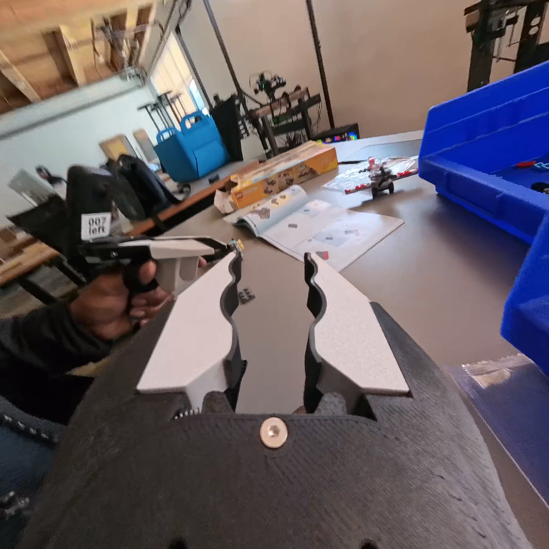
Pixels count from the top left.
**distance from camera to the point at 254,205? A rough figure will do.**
Approx. 56 cm

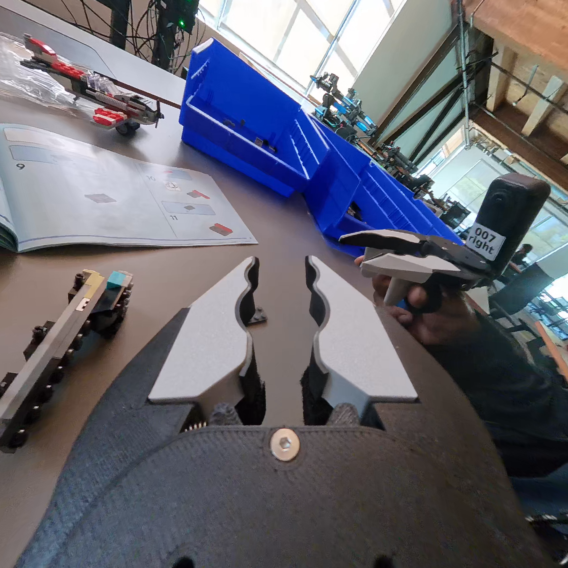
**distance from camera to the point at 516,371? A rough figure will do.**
Approx. 28 cm

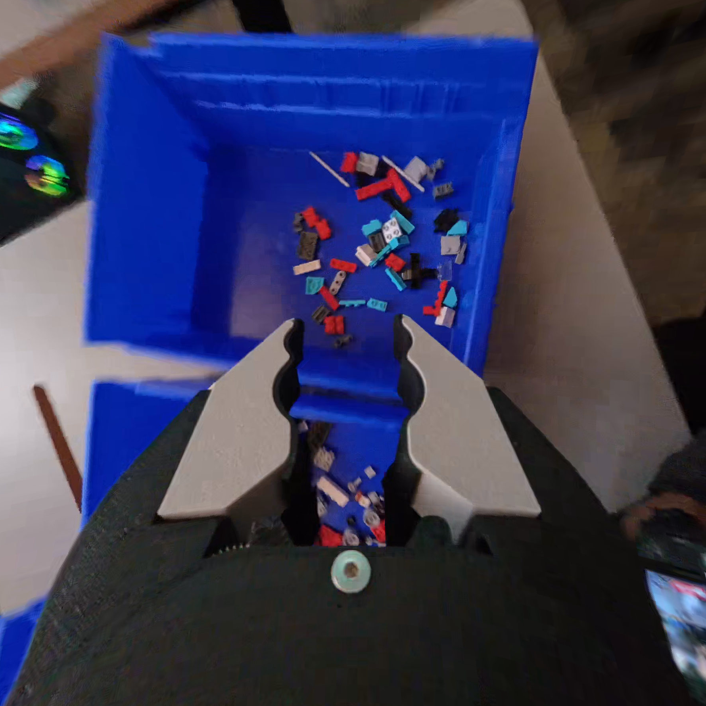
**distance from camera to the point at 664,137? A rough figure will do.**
Approx. 95 cm

